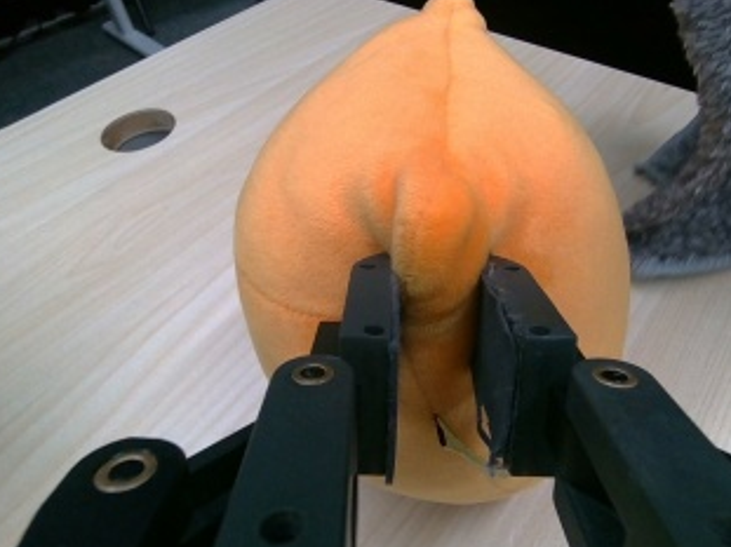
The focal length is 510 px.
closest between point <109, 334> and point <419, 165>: Point <419, 165>
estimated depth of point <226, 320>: 0.243 m
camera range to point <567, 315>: 0.118 m
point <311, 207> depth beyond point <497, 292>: 0.021 m
